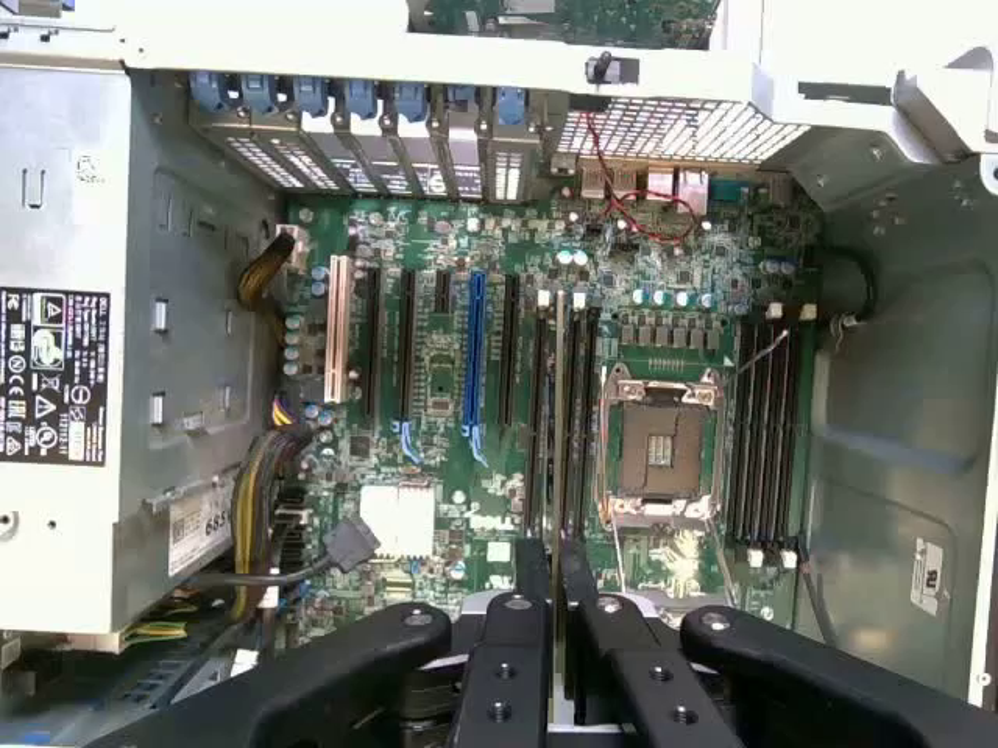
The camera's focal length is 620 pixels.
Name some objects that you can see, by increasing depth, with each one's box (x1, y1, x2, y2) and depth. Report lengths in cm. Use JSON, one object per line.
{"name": "black cable connector", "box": [187, 517, 380, 587], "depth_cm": 30.4}
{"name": "green circuit board", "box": [282, 182, 820, 637], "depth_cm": 37.2}

